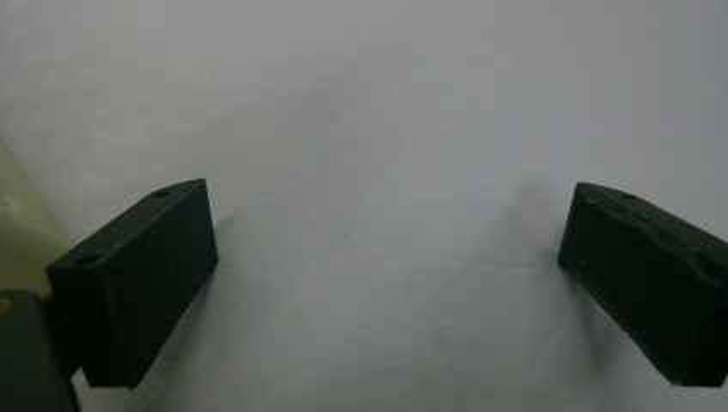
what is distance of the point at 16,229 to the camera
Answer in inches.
3.0 inches
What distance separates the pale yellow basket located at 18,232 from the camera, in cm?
7.7 centimetres
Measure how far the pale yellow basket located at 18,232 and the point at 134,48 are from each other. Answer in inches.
3.1 inches
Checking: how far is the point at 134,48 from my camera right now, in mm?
127 millimetres
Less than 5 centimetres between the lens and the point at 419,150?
No
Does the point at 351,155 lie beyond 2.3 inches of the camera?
Yes
